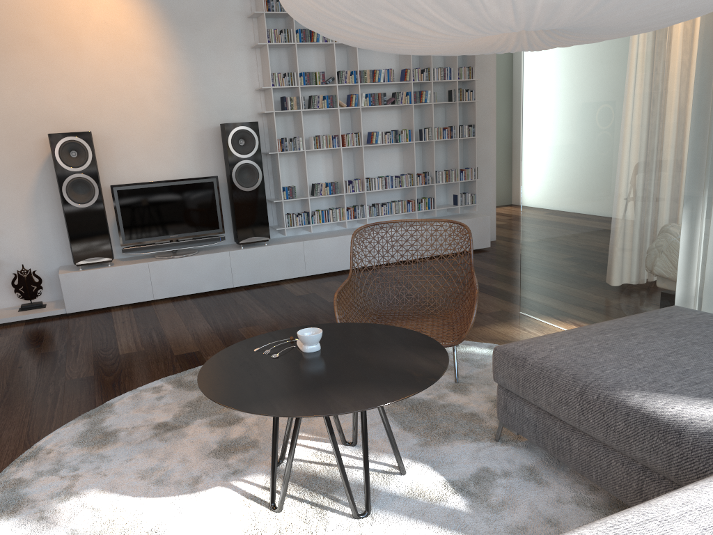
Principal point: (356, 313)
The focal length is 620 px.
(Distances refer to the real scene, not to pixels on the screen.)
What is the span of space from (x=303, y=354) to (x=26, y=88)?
12.2 ft

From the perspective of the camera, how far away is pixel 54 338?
416 centimetres

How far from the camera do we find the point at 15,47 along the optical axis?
14.6ft

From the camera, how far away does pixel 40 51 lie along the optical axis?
4504mm

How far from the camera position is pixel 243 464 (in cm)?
238

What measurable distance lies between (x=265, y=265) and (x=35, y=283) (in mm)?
1770

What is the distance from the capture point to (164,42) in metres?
4.82

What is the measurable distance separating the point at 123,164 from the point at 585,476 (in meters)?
4.27

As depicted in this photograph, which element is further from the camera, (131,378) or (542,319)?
(542,319)

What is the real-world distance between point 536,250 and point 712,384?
2066 mm

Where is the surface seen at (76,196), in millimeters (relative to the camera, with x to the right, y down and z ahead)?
(-2077, -872, 4564)

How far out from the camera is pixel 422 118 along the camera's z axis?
5813 millimetres

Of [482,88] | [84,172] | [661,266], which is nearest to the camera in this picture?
[661,266]

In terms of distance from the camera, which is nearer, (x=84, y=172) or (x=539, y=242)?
(x=539, y=242)

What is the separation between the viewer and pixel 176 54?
4.87 m

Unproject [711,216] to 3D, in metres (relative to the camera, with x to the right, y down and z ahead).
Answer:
(1.54, -0.42, 2.67)

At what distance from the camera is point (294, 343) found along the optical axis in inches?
90.3

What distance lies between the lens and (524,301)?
13.0 feet

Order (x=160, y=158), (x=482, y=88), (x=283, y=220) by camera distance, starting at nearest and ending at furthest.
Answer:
(x=160, y=158), (x=283, y=220), (x=482, y=88)

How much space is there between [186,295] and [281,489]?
131 inches

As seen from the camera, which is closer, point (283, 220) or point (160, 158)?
point (160, 158)

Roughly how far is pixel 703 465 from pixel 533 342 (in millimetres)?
820

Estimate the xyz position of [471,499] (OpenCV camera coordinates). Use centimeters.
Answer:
(39, 62, 207)
